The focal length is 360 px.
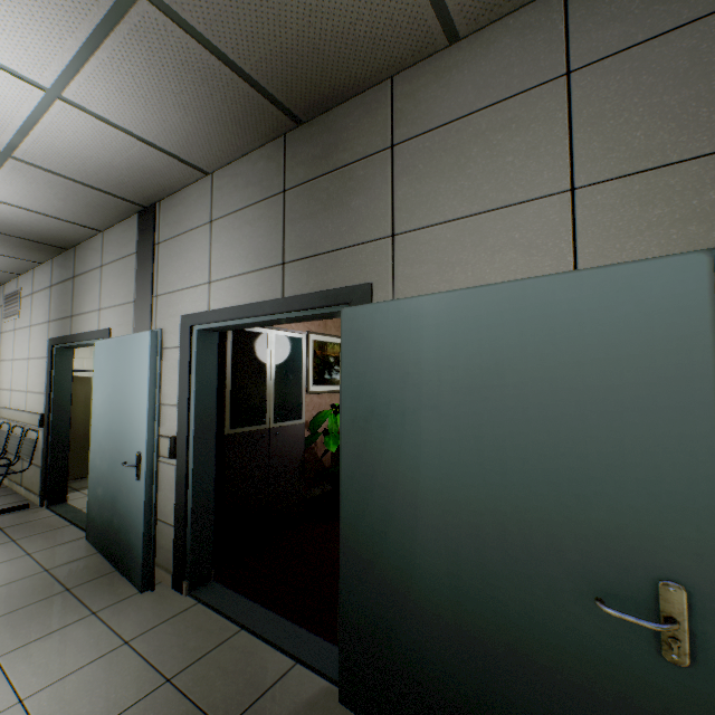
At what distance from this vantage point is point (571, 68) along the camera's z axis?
1453mm

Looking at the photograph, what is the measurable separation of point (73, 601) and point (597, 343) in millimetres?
3779

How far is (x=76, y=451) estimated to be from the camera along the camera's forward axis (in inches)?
210

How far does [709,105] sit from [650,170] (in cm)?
24

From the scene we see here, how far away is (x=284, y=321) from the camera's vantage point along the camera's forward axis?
8.02 ft

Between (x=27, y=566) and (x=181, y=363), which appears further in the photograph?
(x=27, y=566)

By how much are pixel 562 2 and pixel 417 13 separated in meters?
0.60

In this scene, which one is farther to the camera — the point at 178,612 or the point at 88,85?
the point at 178,612

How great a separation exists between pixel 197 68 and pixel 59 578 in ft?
12.8

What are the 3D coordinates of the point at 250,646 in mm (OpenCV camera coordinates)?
(-667, 1807, 2236)

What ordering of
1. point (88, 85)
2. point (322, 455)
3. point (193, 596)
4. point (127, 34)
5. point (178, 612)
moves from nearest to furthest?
point (127, 34) → point (88, 85) → point (178, 612) → point (193, 596) → point (322, 455)

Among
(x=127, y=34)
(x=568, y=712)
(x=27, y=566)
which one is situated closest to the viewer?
(x=568, y=712)

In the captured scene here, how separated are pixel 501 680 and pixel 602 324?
1.36m

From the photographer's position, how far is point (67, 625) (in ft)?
7.95

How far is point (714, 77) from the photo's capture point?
121cm

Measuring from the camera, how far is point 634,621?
3.40ft

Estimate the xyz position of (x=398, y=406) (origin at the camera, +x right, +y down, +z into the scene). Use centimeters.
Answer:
(19, 23, 168)

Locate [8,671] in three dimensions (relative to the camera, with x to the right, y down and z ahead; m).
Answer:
(-1.99, 1.79, 2.04)

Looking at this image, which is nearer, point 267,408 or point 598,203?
point 598,203

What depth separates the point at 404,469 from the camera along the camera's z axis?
1.64 m

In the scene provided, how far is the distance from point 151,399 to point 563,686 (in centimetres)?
294

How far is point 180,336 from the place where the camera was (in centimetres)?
296

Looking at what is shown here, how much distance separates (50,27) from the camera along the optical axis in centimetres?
165
